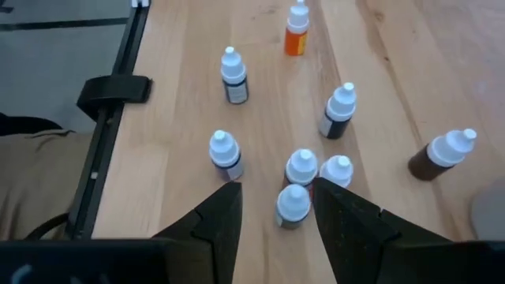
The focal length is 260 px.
**Reading this photo right to left, which comes first, the small dropper bottle at column 443, row 154 or the small white-capped bottle at column 341, row 106?**
the small dropper bottle

**Suppose the picture is mirrored top-to-bottom. Is the small white-capped bottle at column 341, row 106 then to the left or right of the small dropper bottle at column 443, row 154?**
left

